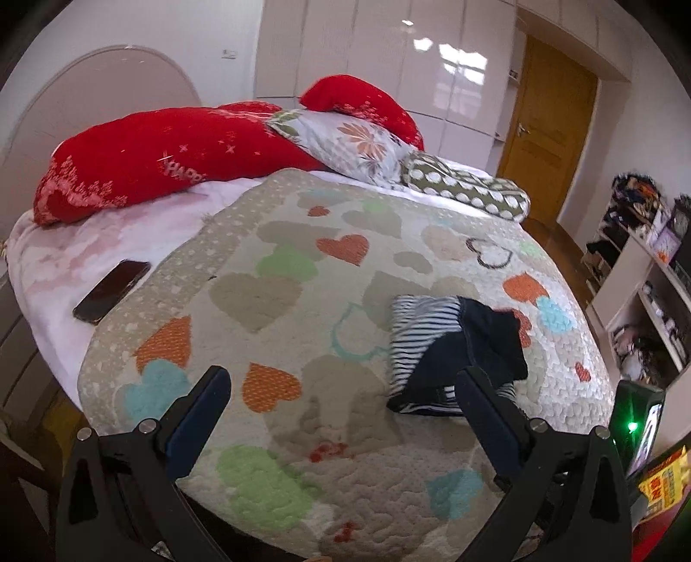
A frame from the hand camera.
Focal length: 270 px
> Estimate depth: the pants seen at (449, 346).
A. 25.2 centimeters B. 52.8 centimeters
A
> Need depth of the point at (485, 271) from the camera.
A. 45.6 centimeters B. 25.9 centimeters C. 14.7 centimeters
A
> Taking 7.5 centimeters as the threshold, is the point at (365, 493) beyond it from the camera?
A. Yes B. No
A
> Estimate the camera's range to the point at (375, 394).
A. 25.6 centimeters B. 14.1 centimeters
A
